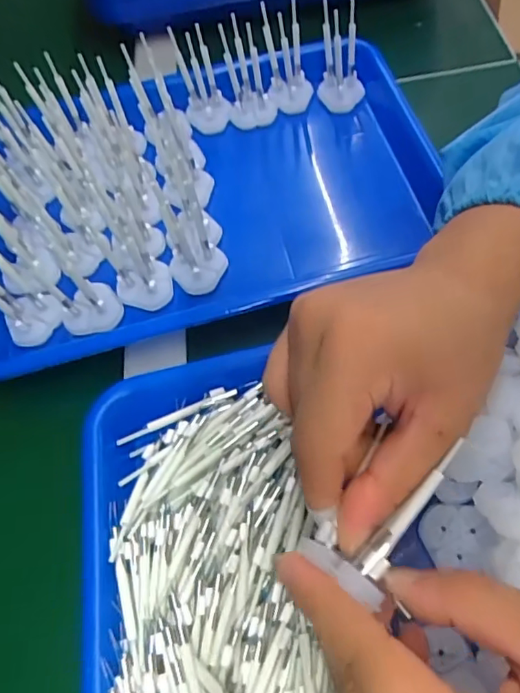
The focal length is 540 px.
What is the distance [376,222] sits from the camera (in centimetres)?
37.8

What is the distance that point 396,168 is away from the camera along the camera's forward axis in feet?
1.304

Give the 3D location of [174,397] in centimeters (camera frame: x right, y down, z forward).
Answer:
(-4.7, 2.9, 31.4)

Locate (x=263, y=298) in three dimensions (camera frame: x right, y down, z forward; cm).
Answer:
(0.3, -2.9, 33.1)

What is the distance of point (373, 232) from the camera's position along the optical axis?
0.375 m

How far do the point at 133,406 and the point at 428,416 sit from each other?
0.572ft

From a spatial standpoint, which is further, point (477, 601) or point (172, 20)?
point (172, 20)

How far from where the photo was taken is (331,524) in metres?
0.207

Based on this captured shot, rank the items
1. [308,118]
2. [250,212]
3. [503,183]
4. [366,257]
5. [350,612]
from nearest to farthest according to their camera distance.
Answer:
[350,612] < [503,183] < [366,257] < [250,212] < [308,118]

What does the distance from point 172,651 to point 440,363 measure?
0.168 meters

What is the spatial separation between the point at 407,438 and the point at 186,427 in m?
0.136

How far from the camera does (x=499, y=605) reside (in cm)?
17.3

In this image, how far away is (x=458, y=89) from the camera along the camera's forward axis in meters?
0.515

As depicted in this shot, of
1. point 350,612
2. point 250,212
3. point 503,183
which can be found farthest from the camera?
point 250,212

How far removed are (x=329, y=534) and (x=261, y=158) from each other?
322 mm

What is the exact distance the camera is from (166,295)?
367 millimetres

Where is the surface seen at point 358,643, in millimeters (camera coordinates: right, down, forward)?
(31, 92, 163)

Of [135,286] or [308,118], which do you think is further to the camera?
[308,118]

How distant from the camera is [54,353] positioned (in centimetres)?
33.4

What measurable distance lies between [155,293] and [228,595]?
194 mm

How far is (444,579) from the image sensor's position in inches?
7.33

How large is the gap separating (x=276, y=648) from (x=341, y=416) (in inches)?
4.59

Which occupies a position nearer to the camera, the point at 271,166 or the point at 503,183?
the point at 503,183
